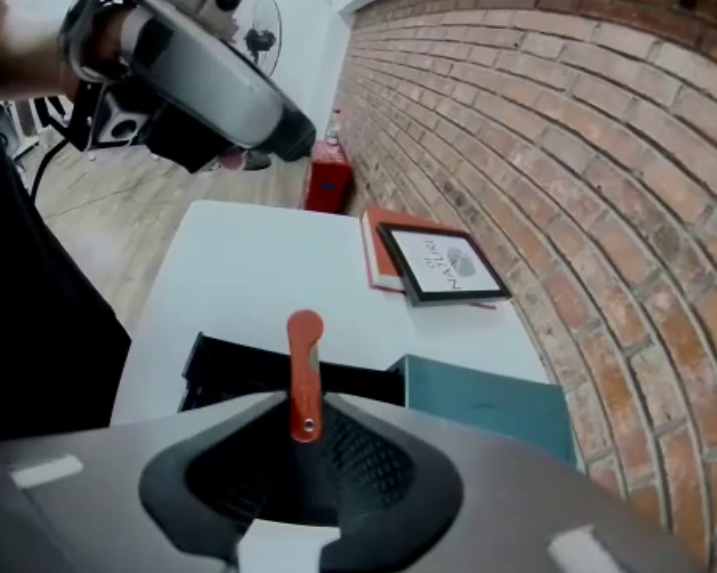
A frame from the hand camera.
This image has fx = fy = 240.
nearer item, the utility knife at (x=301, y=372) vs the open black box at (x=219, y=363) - the utility knife
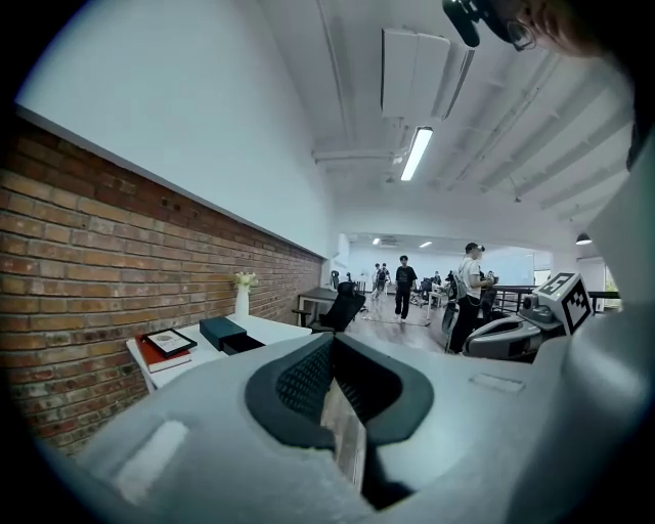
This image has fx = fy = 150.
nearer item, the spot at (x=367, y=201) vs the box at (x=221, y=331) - the box at (x=221, y=331)
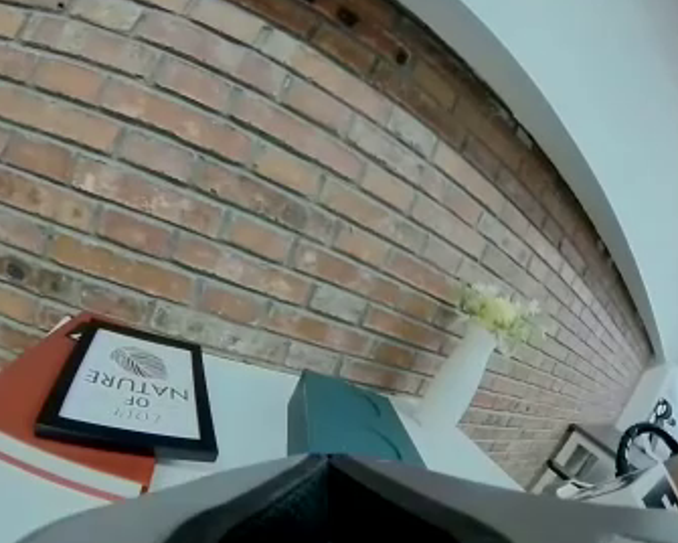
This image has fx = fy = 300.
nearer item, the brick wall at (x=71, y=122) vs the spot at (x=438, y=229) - the brick wall at (x=71, y=122)
